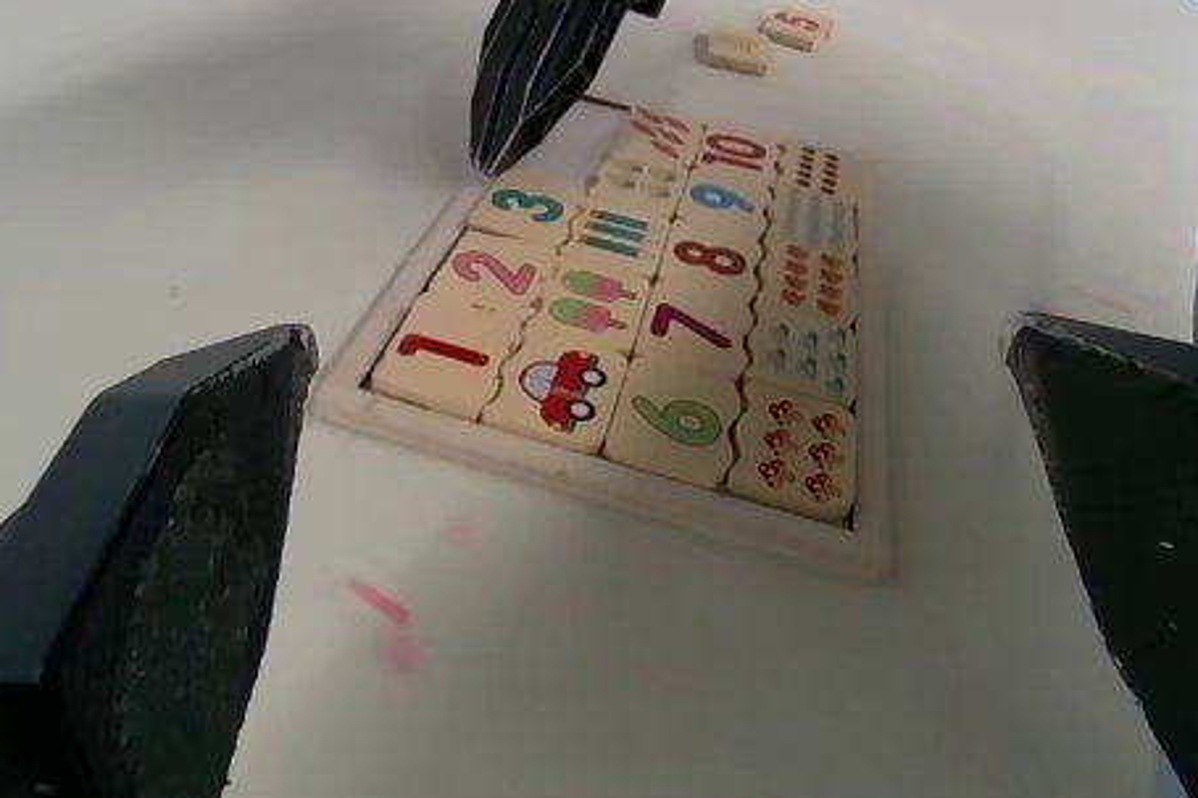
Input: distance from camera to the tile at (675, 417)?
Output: 25.5 cm
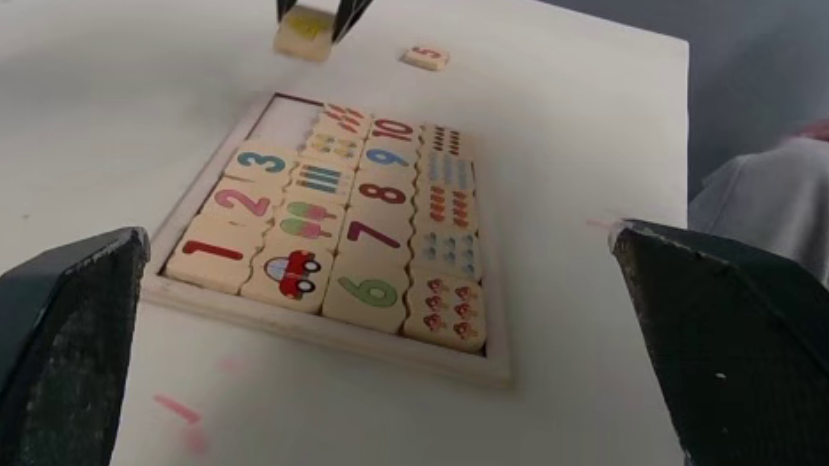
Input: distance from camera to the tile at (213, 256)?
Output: 26.6 cm
